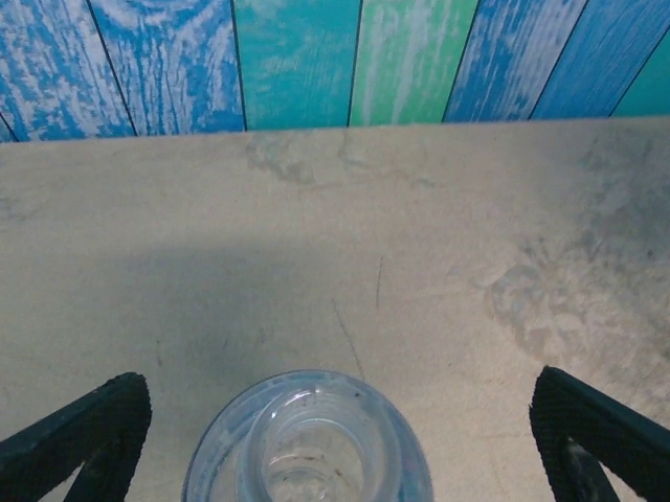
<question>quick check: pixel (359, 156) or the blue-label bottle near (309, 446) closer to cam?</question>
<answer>the blue-label bottle near (309, 446)</answer>
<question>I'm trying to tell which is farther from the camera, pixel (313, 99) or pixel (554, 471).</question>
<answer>pixel (313, 99)</answer>
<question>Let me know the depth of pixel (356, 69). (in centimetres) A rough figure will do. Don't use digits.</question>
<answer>thirty-five centimetres</answer>
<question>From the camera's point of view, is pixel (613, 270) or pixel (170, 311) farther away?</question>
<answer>pixel (613, 270)</answer>
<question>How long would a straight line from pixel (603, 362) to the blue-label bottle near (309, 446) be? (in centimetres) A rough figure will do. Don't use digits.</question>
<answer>twenty-four centimetres</answer>
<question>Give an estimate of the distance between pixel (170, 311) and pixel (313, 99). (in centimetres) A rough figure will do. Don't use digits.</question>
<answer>twenty-two centimetres</answer>
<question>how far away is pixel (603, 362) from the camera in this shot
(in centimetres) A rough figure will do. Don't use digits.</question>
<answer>twenty-five centimetres</answer>
